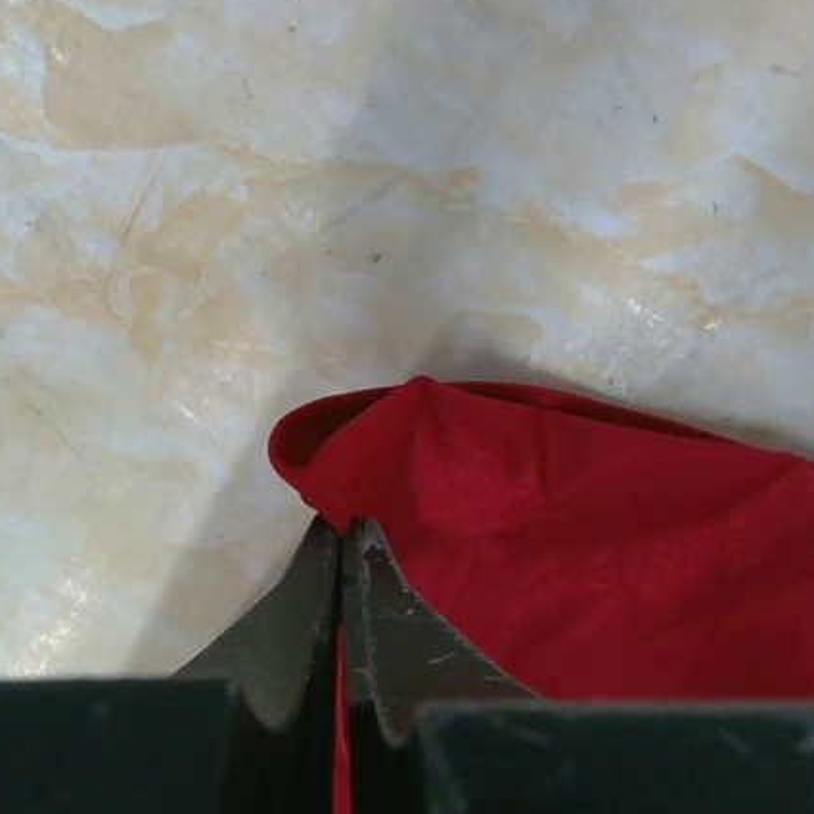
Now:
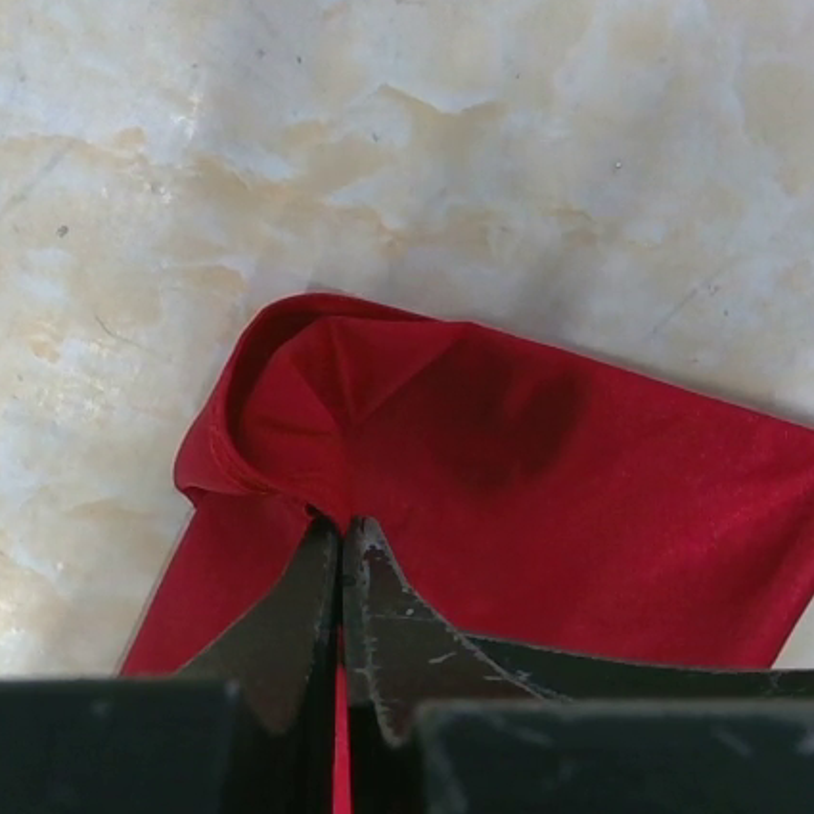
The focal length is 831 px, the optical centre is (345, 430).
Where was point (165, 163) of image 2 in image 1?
[493, 206]
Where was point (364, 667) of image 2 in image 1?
on the gripper
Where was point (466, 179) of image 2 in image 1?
[801, 260]
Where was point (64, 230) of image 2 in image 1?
[376, 258]
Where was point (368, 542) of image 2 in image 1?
on the gripper
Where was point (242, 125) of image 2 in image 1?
[580, 177]
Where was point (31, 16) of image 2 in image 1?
[396, 45]
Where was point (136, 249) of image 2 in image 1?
[443, 287]
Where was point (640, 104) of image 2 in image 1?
out of view
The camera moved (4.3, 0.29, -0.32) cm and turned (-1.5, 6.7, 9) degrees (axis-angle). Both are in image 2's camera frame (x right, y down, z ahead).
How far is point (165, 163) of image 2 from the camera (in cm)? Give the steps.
Same point in image 1: (493, 206)
Lens distortion: small
With the camera's turn undone = (493, 206) rotated by (1.5, -6.7, -9) degrees = (357, 172)
Parallax in x = 357 - 165 = 192 px
Pixels from centre = 357 - 345 = 12 px
Depth = (focal length * move right - pixels from centre * move ahead) / parallax = (831 * 4.3 - 12 * (-0.32)) / 192 = (3573.3 - (-3.84)) / 192 = 3577.14 / 192 = 18.6 cm
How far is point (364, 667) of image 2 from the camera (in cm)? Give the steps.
Same point in image 1: it moves with the camera, so can't triangulate
Depth ~ 8.2 cm
